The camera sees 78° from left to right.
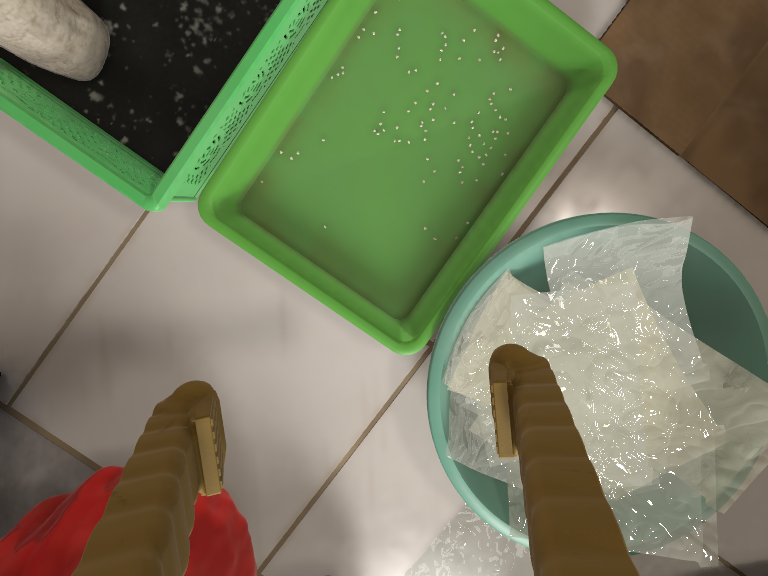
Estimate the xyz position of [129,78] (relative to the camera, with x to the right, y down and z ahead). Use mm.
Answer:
(-234, -193, 440)

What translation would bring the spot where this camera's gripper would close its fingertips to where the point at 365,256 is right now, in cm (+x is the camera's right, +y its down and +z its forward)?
(-0.6, -8.6, 23.9)

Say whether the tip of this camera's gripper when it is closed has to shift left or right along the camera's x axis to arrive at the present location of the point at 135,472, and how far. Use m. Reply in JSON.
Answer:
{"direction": "left", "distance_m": 0.064}

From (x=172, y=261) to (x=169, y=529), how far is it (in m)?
0.383

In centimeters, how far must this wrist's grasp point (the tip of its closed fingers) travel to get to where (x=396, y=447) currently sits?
28.5

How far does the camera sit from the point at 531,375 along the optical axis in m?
0.196

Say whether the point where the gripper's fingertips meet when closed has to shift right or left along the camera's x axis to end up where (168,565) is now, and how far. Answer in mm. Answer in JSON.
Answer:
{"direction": "left", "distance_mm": 40}

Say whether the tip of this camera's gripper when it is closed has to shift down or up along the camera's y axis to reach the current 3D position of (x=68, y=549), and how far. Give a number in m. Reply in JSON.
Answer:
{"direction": "down", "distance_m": 0.134}

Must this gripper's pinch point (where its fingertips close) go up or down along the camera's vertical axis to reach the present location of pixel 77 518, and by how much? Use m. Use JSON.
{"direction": "down", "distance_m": 0.123}

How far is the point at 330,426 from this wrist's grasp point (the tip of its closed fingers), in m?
0.275

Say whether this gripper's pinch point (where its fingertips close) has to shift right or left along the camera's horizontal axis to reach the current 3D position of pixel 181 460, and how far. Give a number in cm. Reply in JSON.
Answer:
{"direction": "left", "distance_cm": 5.4}

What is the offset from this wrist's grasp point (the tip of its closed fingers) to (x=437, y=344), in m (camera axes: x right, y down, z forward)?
(0.059, -0.006, 0.190)

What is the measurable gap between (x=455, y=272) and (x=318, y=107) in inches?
7.94

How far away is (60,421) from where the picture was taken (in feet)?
1.554

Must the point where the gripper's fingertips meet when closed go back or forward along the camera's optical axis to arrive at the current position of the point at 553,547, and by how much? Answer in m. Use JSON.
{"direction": "back", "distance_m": 0.132}

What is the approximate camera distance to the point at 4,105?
0.348 meters

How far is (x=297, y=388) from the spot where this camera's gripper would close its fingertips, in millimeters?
267

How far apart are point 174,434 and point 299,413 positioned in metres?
0.316

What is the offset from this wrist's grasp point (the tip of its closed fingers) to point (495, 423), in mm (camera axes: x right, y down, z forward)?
(57, -1, -35)

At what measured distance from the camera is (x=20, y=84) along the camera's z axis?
1.364ft
